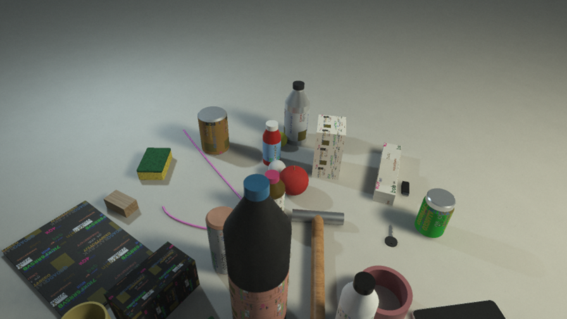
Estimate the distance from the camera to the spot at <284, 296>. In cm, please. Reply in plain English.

The distance between the lens and the spot at <284, 296> is 51.8 centimetres.

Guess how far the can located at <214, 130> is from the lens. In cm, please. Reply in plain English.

Looking through the camera, the can located at <214, 130> is about 89.4 centimetres away.

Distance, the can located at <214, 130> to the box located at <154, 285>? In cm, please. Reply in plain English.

Taking depth into account, the can located at <214, 130> and the box located at <154, 285> are 42.8 centimetres apart.

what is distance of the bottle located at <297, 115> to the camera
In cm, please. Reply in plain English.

From the viewpoint of this photo, the bottle located at <297, 115> is 93.0 centimetres away.

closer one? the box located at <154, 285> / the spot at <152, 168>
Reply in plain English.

Between the box located at <154, 285> and the spot at <152, 168>, the one closer to the camera is the box located at <154, 285>.

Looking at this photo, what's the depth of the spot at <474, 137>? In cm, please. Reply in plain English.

From where the picture was taken, the spot at <474, 137> is about 104.9 centimetres away.

